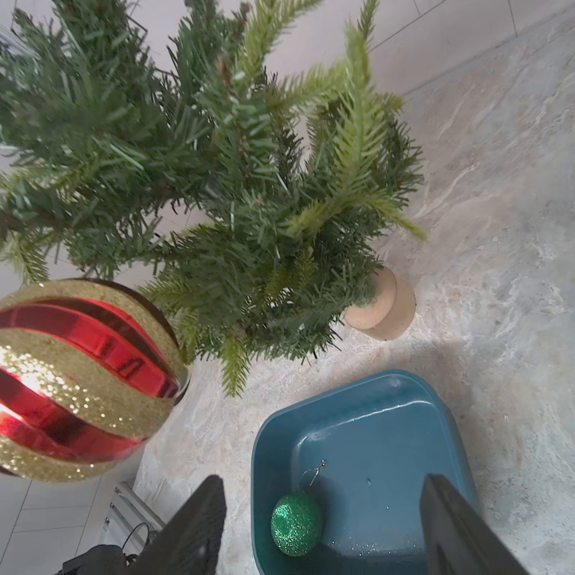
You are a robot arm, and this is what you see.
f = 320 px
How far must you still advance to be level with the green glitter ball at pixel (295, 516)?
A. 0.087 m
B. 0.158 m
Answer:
B
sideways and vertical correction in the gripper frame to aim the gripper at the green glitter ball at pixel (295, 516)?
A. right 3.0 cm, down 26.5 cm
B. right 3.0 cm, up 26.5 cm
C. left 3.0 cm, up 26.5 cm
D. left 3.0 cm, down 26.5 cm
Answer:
D
